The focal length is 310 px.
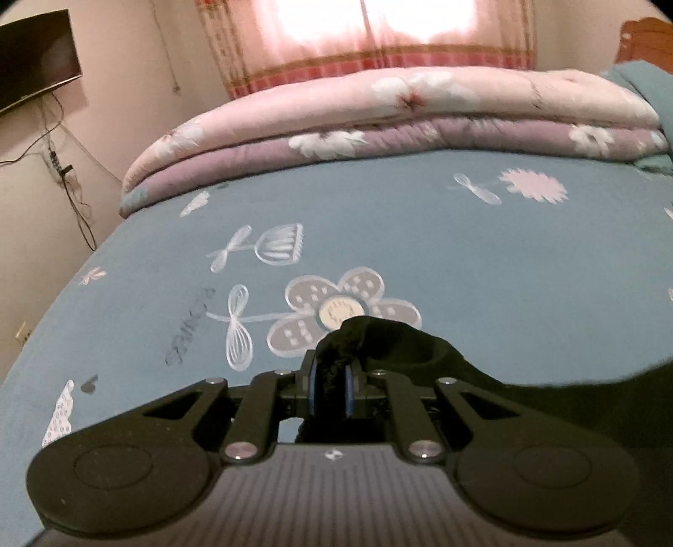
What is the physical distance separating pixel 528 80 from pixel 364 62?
1486mm

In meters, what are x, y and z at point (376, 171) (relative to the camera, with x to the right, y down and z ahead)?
(0.097, -0.246, 0.650)

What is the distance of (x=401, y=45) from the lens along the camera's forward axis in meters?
1.556

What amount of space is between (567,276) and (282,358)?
375 millimetres

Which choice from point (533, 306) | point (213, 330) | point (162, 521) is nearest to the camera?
point (162, 521)

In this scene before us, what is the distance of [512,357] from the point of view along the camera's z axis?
0.900ft

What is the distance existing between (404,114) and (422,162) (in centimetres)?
13.1

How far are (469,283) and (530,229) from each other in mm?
170

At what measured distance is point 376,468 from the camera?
5.5 centimetres

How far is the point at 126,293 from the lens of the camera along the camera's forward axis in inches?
19.51

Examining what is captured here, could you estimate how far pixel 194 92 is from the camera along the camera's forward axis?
5.925 ft

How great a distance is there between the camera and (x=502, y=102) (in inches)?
22.24

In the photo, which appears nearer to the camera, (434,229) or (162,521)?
(162,521)

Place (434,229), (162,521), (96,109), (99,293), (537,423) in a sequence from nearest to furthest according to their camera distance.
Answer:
(162,521)
(537,423)
(434,229)
(99,293)
(96,109)

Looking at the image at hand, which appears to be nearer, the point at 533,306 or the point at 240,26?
the point at 533,306

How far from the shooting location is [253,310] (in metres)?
0.397

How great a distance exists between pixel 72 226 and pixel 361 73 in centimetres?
128.2

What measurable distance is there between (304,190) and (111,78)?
1.515 meters

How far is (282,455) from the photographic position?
0.195ft

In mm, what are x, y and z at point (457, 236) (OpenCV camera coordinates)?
(183, -69, 429)

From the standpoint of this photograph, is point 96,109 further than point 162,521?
Yes

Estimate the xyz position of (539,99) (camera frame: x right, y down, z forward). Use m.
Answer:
(0.500, -0.443, 0.533)

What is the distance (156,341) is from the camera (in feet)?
1.274
